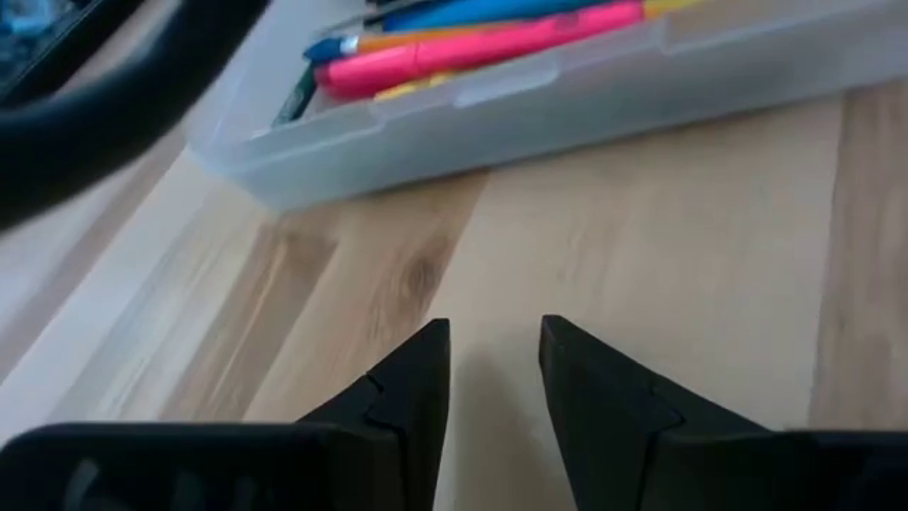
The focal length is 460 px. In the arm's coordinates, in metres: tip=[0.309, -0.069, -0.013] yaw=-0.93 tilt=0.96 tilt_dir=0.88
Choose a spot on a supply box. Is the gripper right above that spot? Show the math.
Supply box: at (735, 56)
Where the gripper would land: (503, 345)
Gap right in the picture ≈ 0.062 m
Gap up in the picture ≈ 0.052 m
Picture right, in the arm's axes = (cos(yaw), sin(yaw)) = (cos(-0.93), sin(-0.93)) = (0.598, -0.802)
Picture up, in the arm's axes = (-sin(yaw), cos(yaw)) = (0.802, 0.598)
Move = gap right × picture right + gap up × picture up = 0.062 × (0.598, -0.802) + 0.052 × (0.802, 0.598) = (0.079, -0.019) m
New position = tip + move = (0.309, -0.069) + (0.079, -0.019) = (0.388, -0.088) m
Length of the move = √(0.079² + (-0.019)²) = 0.081 m
Lined up (within 0.02 m)? 0.081 ≥ 0.02, so no
